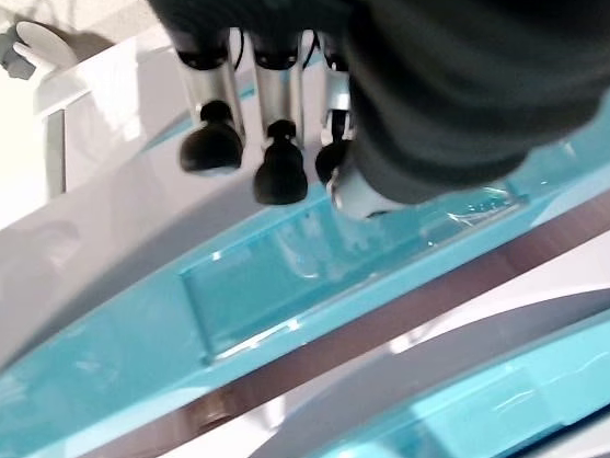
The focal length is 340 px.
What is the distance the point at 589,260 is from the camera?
0.152 meters

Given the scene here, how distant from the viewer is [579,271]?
15.1 cm

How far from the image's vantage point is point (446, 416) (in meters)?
0.131

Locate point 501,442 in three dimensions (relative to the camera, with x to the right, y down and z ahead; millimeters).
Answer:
(75, 81, 123)

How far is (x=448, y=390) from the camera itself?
13.3 centimetres

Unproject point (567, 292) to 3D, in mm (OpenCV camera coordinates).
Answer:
(116, 28, 147)

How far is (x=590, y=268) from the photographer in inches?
5.90

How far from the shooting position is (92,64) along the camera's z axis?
0.488 m

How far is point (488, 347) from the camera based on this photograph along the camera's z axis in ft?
0.472

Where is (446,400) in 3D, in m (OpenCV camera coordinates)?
(0.058, 0.070, 0.132)

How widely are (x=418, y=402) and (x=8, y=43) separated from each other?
2.489 ft

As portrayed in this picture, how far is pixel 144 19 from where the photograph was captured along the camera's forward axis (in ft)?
1.978

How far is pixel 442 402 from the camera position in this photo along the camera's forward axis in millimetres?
132
